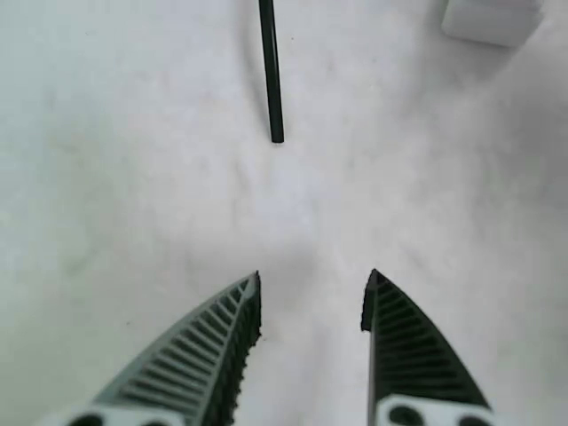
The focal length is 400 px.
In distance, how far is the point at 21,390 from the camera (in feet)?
0.56

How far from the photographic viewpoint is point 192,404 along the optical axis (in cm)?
7.7

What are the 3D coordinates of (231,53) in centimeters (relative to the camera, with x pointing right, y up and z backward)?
(-2.2, 6.4, -16.1)

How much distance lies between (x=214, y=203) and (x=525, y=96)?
120mm

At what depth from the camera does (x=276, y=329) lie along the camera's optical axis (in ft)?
0.50

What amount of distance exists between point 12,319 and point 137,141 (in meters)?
0.10

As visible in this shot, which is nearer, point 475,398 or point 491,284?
point 475,398

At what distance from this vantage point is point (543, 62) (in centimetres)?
14.0

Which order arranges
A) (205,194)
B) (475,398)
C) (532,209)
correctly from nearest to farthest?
1. (475,398)
2. (532,209)
3. (205,194)

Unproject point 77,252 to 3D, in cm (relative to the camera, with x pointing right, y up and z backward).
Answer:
(-8.7, -1.7, -17.0)

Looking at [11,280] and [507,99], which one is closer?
[507,99]

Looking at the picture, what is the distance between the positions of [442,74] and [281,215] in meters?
0.08

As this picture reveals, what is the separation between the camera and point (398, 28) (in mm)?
149

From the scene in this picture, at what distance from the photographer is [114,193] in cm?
16.8

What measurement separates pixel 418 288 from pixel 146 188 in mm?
113

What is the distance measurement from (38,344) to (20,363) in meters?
0.01

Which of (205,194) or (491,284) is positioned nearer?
(491,284)

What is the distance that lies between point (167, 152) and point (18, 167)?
7.0 centimetres

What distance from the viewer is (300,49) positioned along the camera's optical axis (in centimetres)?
15.6

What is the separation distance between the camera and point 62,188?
0.17 meters

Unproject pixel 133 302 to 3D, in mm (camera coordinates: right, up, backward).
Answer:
(-62, -36, -164)

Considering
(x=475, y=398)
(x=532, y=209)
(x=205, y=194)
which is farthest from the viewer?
(x=205, y=194)

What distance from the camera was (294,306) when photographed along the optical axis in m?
0.15
